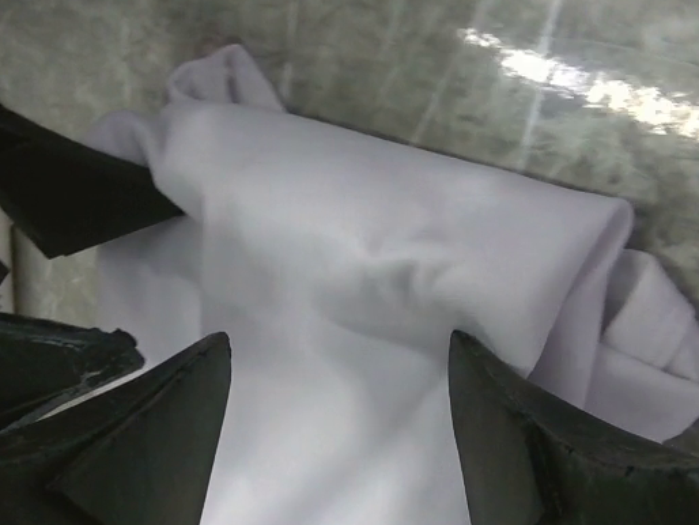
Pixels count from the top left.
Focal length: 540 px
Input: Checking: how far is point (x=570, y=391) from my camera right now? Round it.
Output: 13cm
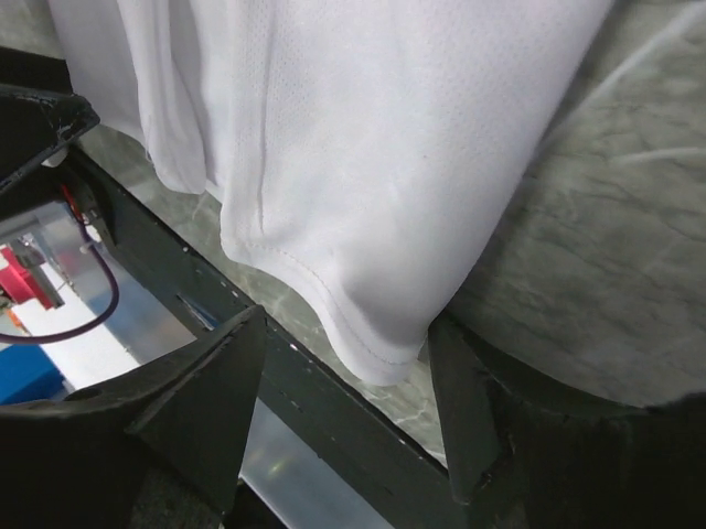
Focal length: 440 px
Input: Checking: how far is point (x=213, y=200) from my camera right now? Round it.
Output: 22cm
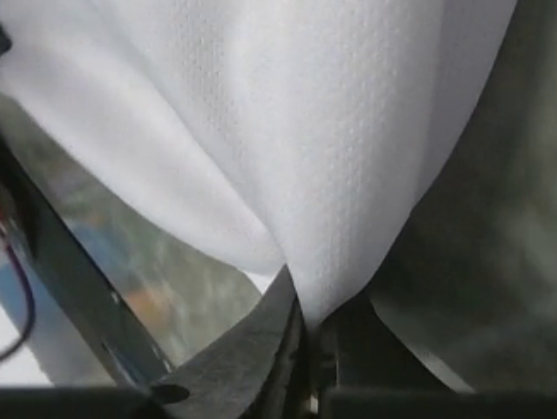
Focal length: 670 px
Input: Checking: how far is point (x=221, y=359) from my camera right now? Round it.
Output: 9cm
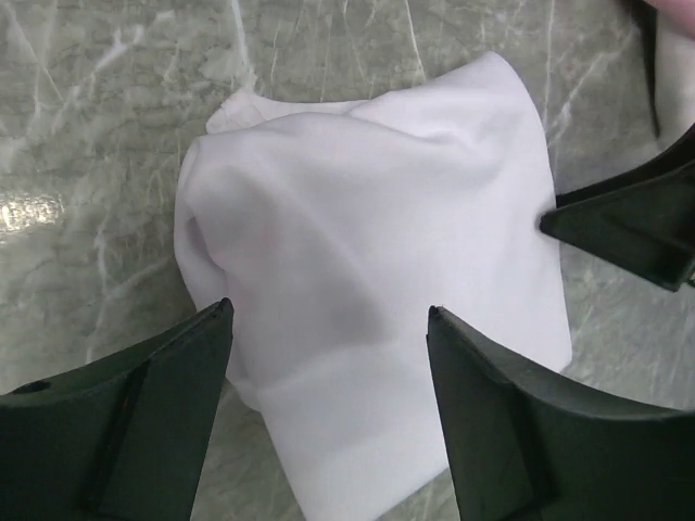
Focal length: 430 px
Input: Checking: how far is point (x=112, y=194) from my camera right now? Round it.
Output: 18cm
